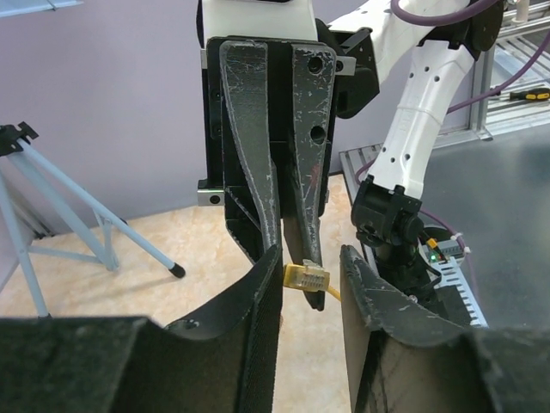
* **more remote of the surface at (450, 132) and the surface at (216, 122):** The surface at (450, 132).
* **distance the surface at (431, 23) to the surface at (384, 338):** 397 mm.
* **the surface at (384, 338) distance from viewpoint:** 61 mm.
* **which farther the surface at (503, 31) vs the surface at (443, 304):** The surface at (503, 31).
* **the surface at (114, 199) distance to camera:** 875 mm.
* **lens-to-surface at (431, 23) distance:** 366 mm.
